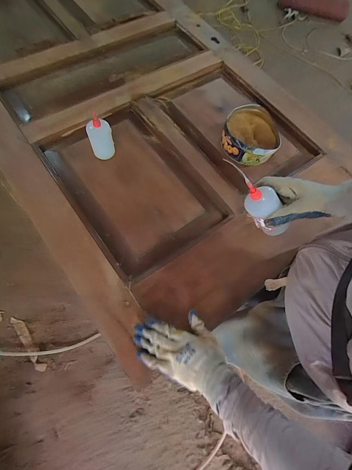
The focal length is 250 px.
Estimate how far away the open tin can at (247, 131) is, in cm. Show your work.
Endpoints: (251, 103), (251, 166)
True size ~ 17.0 cm
Size in pixels = 166 - 103 = 63 px
Depth = focal length * true size / size in pixels = 250 * 17.0 / 63 = 67.5 cm
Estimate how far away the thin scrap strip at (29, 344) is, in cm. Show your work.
Endpoints: (14, 317), (43, 372)
True size ~ 28.2 cm
Size in pixels = sqrt((43 - 14)**2 + (372 - 317)**2) = 62 px
Depth = focal length * true size / size in pixels = 250 * 28.2 / 62 = 113.7 cm
